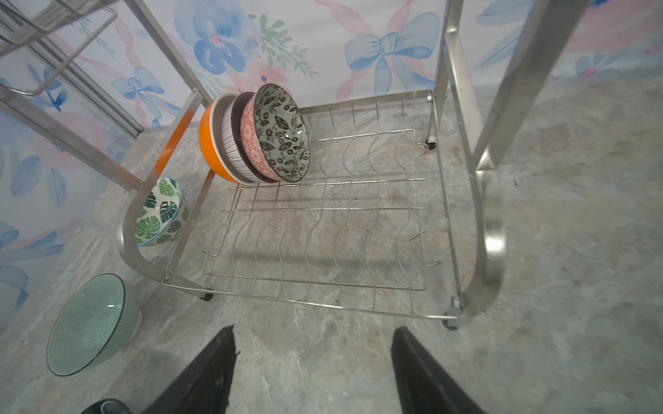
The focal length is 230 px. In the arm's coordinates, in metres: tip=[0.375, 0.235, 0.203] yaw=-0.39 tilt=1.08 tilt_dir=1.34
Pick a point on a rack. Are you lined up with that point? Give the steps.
Rack: at (489, 233)
Going straight down, the gripper lands at: (361, 359)
Error right in the image ≈ 0.097 m
Error up in the image ≈ 0.053 m
Image right, in the arm's axes = (cos(yaw), sin(yaw)) = (cos(-0.39), sin(-0.39)) = (0.925, -0.380)
Image up, in the arm's axes = (-sin(yaw), cos(yaw)) = (0.380, 0.925)
Move = error right × image right + error up × image up = 0.097 × (0.925, -0.380) + 0.053 × (0.380, 0.925) = (0.110, 0.012) m
Target = tip + move = (0.375, 0.235) + (0.110, 0.012) = (0.485, 0.247) m
Distance to move = √(0.110² + 0.012²) = 0.111 m
Lined up (within 0.02 m)? 0.111 ≥ 0.02, so no
